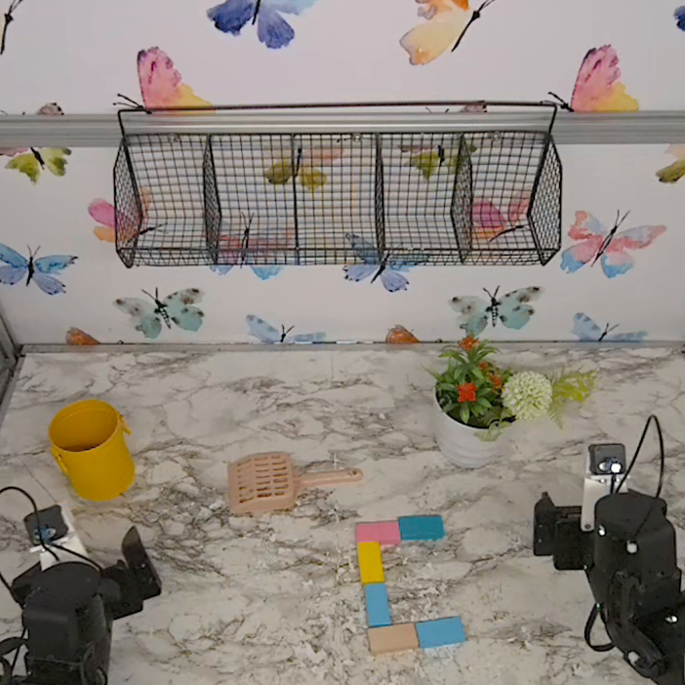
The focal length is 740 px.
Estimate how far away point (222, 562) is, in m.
0.983
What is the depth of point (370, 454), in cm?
110.1
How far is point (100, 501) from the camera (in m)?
1.047
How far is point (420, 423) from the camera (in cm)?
113.1
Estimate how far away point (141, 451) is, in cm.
110.0
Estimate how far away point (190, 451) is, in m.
1.105
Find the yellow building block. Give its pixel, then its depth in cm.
(370, 565), 97.2 cm
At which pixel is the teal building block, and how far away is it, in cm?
(412, 527), 101.0 cm
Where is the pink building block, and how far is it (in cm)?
(383, 533), 100.6 cm
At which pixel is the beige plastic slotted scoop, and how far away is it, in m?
(260, 483), 1.050 m
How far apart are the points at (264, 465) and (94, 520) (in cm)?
24.9
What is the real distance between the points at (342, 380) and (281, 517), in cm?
27.5
